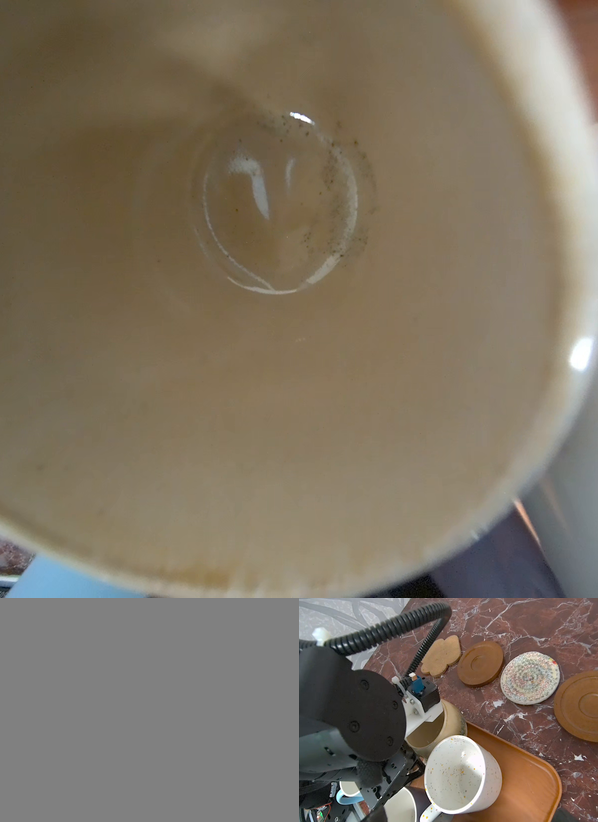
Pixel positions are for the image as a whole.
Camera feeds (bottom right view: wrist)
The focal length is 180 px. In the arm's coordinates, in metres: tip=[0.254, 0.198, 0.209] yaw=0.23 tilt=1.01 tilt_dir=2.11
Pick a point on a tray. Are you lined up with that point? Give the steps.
Tray: pixel (520, 801)
Going straight down, the gripper lands at: (524, 811)
Offset right in the picture ≈ -0.004 m
Offset up in the picture ≈ 0.013 m
Picture right, in the arm's axes = (cos(yaw), sin(yaw)) = (cos(0.23), sin(0.23)) = (0.974, 0.228)
Picture up, in the arm's axes = (-sin(yaw), cos(yaw)) = (-0.228, 0.974)
Move = offset right × picture right + offset up × picture up = -0.004 × (0.974, 0.228) + 0.013 × (-0.228, 0.974) = (-0.007, 0.012) m
Target = tip + move = (0.254, 0.198) + (-0.007, 0.012) = (0.247, 0.210) m
Length of the move = √((-0.007)² + 0.012²) = 0.014 m
Lined up (within 0.02 m)? 0.014 < 0.02, so yes
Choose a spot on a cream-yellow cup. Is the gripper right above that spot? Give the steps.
Cream-yellow cup: pixel (448, 720)
Going straight down, the gripper lands at: (524, 811)
Offset right in the picture ≈ -0.076 m
Offset up in the picture ≈ 0.112 m
Picture right, in the arm's axes = (cos(yaw), sin(yaw)) = (cos(0.23), sin(0.23)) = (0.974, 0.228)
Picture up, in the arm's axes = (-sin(yaw), cos(yaw)) = (-0.228, 0.974)
Move = offset right × picture right + offset up × picture up = -0.076 × (0.974, 0.228) + 0.112 × (-0.228, 0.974) = (-0.100, 0.092) m
Target = tip + move = (0.254, 0.198) + (-0.100, 0.092) = (0.154, 0.290) m
Length of the move = √((-0.100)² + 0.092²) = 0.136 m
Lined up (within 0.02 m)? 0.136 ≥ 0.02, so no
